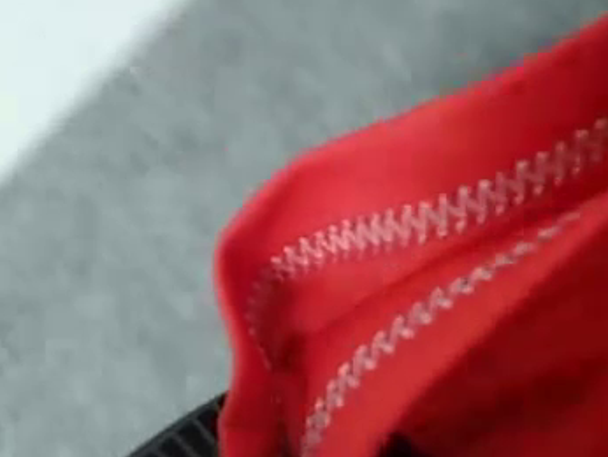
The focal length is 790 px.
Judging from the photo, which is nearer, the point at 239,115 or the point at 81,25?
the point at 239,115

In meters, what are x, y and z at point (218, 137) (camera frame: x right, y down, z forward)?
(-0.025, -0.026, 0.233)

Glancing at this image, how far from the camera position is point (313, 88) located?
22.1 cm

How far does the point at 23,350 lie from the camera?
247 mm

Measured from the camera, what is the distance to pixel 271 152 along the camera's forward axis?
0.729 ft

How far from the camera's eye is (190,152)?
0.776 ft

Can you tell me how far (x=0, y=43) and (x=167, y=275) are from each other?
90 mm

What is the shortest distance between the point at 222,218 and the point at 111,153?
0.051m

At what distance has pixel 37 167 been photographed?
0.875 ft

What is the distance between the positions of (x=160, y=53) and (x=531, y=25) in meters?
0.117

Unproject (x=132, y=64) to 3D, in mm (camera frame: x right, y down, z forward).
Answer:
(-55, -53, 259)

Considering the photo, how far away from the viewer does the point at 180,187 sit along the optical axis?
0.770ft

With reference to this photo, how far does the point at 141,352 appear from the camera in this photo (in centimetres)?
22.5

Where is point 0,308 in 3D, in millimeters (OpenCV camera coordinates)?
(-97, 26, 257)

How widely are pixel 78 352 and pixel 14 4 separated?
104mm

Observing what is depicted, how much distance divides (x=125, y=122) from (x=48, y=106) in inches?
1.33

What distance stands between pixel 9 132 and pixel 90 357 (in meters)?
0.088

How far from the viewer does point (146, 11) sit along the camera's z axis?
0.259 metres

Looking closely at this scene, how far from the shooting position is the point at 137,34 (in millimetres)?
262
